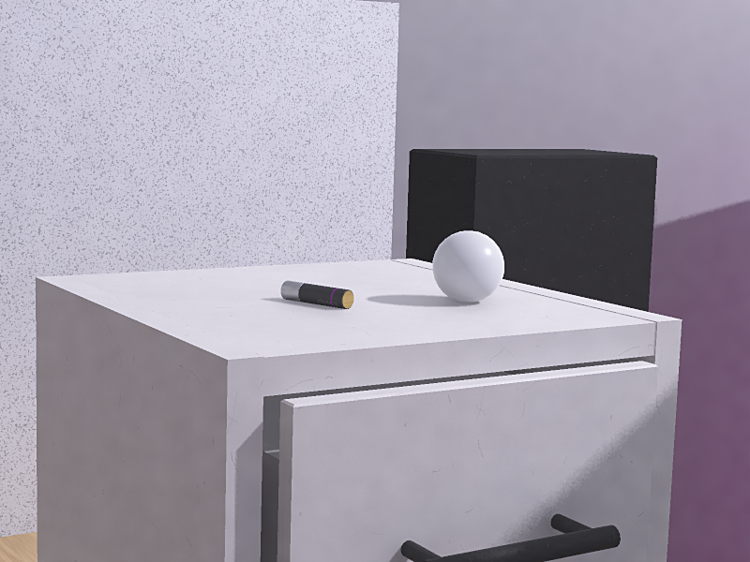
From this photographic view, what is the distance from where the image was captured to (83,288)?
761 mm

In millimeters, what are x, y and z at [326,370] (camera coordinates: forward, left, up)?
(605, 22, -40)

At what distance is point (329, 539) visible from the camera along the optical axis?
60.4 centimetres

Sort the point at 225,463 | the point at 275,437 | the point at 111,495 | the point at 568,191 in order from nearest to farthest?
1. the point at 225,463
2. the point at 111,495
3. the point at 275,437
4. the point at 568,191

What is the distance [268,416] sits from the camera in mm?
883

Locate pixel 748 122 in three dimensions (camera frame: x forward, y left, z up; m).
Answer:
(2.778, -0.765, 0.325)

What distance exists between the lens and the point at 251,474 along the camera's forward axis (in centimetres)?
59.2

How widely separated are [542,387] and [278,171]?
2.932 ft

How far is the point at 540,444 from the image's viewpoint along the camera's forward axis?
66.1 cm

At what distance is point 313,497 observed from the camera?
1.957 feet

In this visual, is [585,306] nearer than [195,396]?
No

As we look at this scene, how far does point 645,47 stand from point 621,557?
2183mm

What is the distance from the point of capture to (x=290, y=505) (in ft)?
1.94

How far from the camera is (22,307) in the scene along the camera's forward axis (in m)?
1.38

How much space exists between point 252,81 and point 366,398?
3.041 ft

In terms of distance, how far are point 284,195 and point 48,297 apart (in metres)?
0.75

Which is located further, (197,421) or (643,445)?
(643,445)
